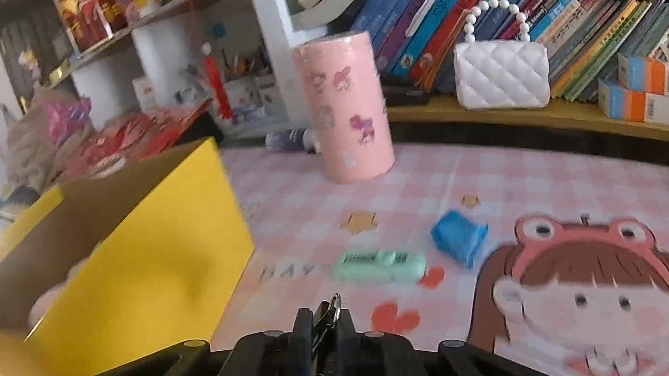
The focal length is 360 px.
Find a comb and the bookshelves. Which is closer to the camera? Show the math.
Comb: at (378, 266), depth: about 26.9 cm
Bookshelves: at (552, 7), depth: about 32.9 cm
Depths: 26.9 < 32.9
Closer: comb
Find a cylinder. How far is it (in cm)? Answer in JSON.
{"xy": [343, 106], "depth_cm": 36.5}
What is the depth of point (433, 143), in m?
0.47
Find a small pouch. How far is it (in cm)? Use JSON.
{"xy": [458, 237], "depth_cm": 26.6}
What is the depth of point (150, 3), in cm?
59.5
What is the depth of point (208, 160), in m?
0.28
